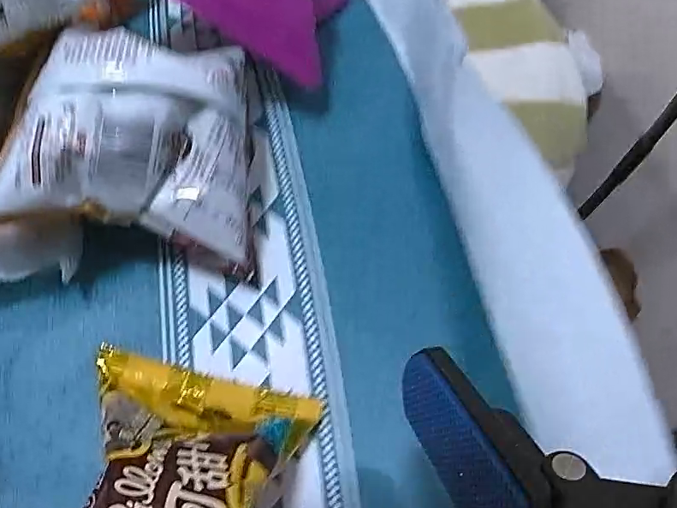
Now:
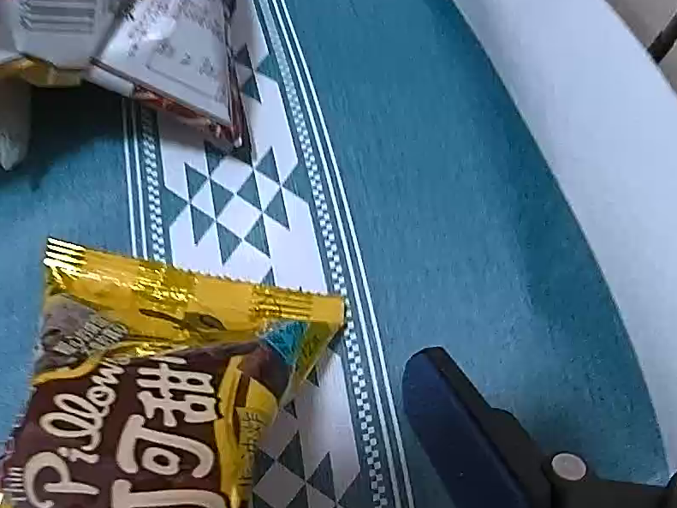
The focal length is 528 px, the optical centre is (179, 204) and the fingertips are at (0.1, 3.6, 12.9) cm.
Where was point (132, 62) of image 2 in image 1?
[173, 213]
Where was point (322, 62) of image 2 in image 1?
[321, 203]
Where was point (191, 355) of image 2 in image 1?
[212, 442]
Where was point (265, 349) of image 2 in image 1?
[262, 438]
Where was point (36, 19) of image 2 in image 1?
[100, 175]
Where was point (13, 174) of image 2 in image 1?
[68, 285]
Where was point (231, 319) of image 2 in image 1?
[238, 413]
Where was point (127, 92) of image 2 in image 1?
[166, 236]
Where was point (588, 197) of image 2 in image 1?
[516, 343]
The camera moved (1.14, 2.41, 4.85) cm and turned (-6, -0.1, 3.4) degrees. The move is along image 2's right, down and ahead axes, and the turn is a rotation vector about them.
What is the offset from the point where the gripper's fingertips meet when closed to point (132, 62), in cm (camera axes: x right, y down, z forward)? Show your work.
Same point in image 1: (173, 213)
Lens distortion: small
Without the rotation = (173, 213) rotated by (6, 0.1, -3.4) degrees = (173, 158)
Shift in y = 158 − 62 = 96 px
Pixels from centre = 158 − 204 = -46 px
Depth = (focal length × move down − pixels from centre × move ahead) / shift = (528 × 2.41 − (-46) × 4.85) / 96 = (1272.48 − (-223.1)) / 96 = 1495.58 / 96 = 15.6 cm
Right of the camera = (x − centre x) × depth / focal length = (132 − 179) × 15.6 / 528 = -1.4 cm
Down from the camera = (y − centre y) × depth / focal length = (62 − 204) × 15.6 / 528 = -4.2 cm
Offset = (right, down, depth) − fingertips = (-1.4, -4.2, 15.6) − (0.1, 3.6, 12.9) = (-1.5, -7.8, 2.7) cm
Between the fingers? no
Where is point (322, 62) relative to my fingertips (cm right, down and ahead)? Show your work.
Same point in image 1: (321, 203)
Lens distortion: too large to triangulate
Depth ≈ 17.6 cm
Right of the camera ≈ 5.0 cm
Down from the camera ≈ -5.0 cm
Offset = (right, down, depth) − fingertips = (5.0, -5.0, 17.6) − (0.1, 3.6, 12.9) = (4.9, -8.6, 4.7) cm
Between the fingers? no
